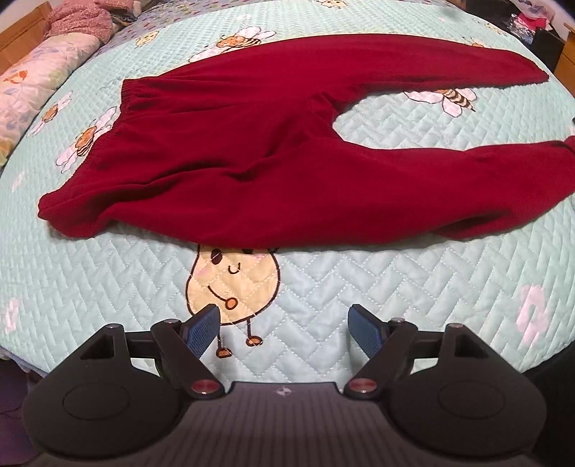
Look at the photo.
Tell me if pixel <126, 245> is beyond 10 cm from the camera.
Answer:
Yep
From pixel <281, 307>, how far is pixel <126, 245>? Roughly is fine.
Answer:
~16 cm
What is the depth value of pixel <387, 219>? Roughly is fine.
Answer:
~18 cm
